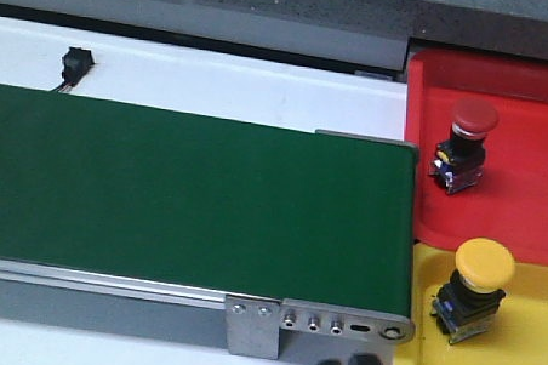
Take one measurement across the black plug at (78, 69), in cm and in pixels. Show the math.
True span ≈ 3.4 cm
Edges: (78, 47), (78, 83)
Span in pixels = 83 - 47 = 36 px
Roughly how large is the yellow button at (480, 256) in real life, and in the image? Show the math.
True span ≈ 3.7 cm
Edges: (468, 241), (502, 286)
Span in pixels = √((502 - 468)² + (286 - 241)²) = 56 px
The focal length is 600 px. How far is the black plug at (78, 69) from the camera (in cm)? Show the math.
Distance = focal length · true span / span in pixels = 600 · 3.4 / 36 = 56.7 cm
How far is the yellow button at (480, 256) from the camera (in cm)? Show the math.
Distance = focal length · true span / span in pixels = 600 · 3.7 / 56 = 39.6 cm
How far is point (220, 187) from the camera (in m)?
0.399
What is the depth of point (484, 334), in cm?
43.0
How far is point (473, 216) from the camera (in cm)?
50.1
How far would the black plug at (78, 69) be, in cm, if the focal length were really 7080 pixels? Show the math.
Distance = focal length · true span / span in pixels = 7080 · 3.4 / 36 = 668.7 cm
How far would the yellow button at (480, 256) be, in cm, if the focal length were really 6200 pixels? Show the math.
Distance = focal length · true span / span in pixels = 6200 · 3.7 / 56 = 409.6 cm
